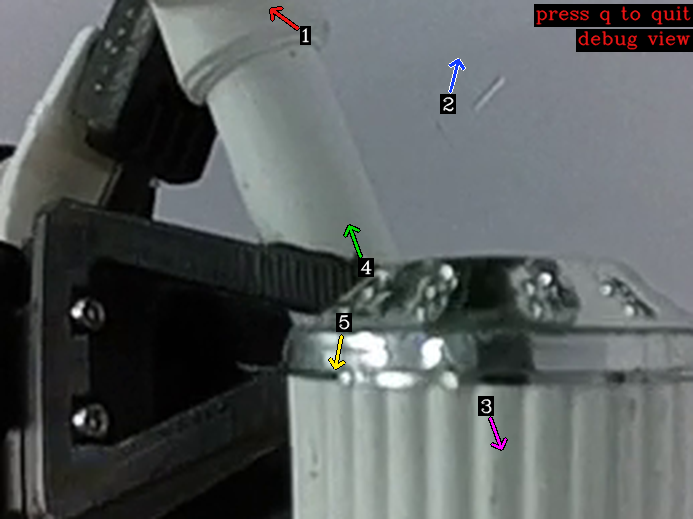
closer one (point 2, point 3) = point 3
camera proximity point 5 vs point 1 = point 5
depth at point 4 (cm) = 18.1
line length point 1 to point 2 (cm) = 37.9
